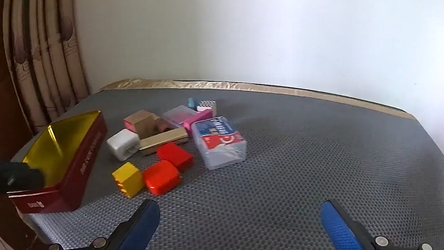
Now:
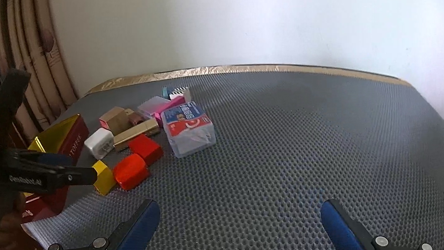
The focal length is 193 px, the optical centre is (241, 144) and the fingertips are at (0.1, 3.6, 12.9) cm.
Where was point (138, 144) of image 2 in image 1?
[167, 150]
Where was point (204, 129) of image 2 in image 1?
[237, 146]
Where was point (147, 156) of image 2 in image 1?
[179, 164]
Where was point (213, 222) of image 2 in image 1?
[238, 228]
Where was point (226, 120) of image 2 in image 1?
[256, 139]
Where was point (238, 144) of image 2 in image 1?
[266, 162]
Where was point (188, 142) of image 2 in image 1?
[221, 156]
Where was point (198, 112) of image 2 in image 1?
[230, 129]
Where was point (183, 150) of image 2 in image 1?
[215, 163]
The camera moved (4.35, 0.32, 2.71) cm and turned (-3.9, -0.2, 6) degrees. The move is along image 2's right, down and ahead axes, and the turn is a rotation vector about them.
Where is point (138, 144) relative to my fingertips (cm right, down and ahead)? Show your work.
Match in image 1: (167, 150)
Lens distortion: too large to triangulate
Estimated depth ~ 26.7 cm
Right of the camera ~ -15.9 cm
Down from the camera ~ 0.0 cm
Offset = (right, down, depth) - fingertips = (-15.9, 0.0, 26.7) - (0.1, 3.6, 12.9) = (-16.0, -3.6, 13.8) cm
If I closed now, would that point be between the fingertips? no
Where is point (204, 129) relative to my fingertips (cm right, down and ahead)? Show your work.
Match in image 1: (237, 146)
Lens distortion: small
Corrected for the turn = (237, 146) rotated by (3.9, 0.2, -6) degrees = (237, 133)
Parallax in x = 237 - 204 = 33 px
Pixels from centre = 237 - 241 = -4 px
Depth = (focal length * move right - pixels from centre * move ahead) / parallax = (193 * 4.35 - (-4) * 2.71) / 33 = (839.55 - (-10.84)) / 33 = 850.39 / 33 = 25.8 cm
Right of the camera = (x - centre x) * depth / focal length = (204 - 241) * 25.8 / 193 = -4.9 cm
Down from the camera = (y - centre y) * depth / focal length = (129 - 144) * 25.8 / 193 = -2.0 cm
Offset = (right, down, depth) - fingertips = (-4.9, -2.0, 25.8) - (0.1, 3.6, 12.9) = (-5.0, -5.6, 12.9) cm
If I closed now, would that point be between the fingertips? no
